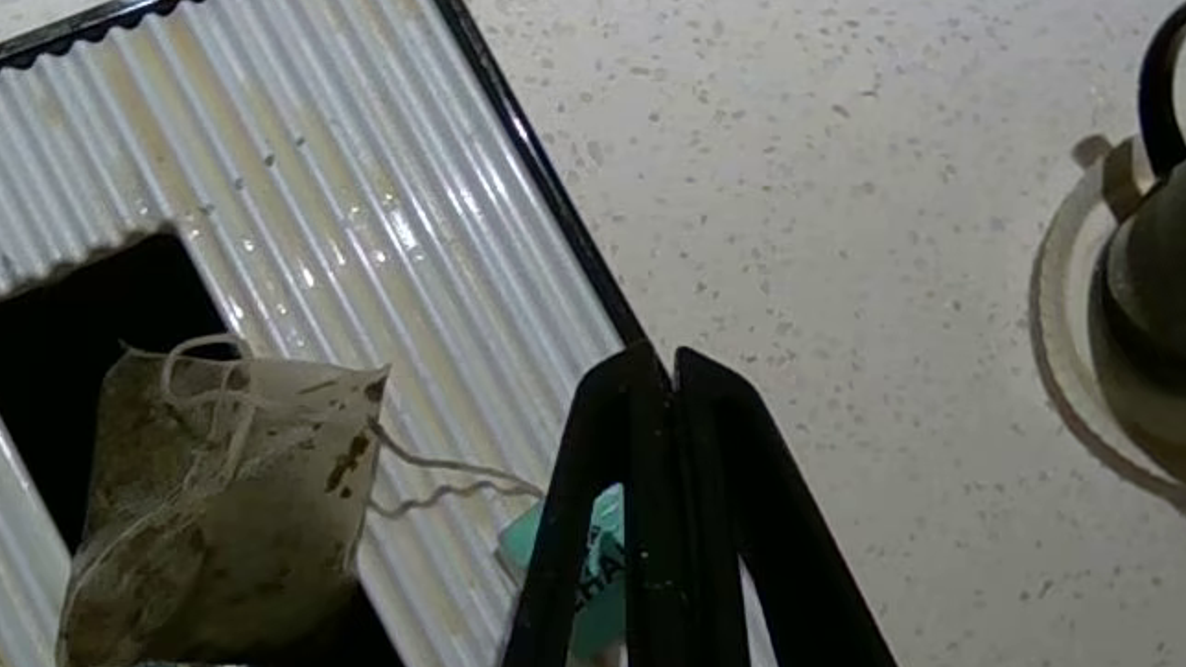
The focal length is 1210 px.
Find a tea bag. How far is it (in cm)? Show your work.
Pixel: (221, 511)
Opposite edges: (87, 501), (357, 548)
Size in the image = sqrt((357 - 87)^2 + (548 - 501)^2) = 274 px
Physical size ≈ 3.4 cm
Depth = focal length * physical size / size in the image = 1210 * 3.4 / 274 = 15.0 cm
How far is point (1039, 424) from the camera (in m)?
0.349
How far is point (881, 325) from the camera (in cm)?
34.4
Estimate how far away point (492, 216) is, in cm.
16.6
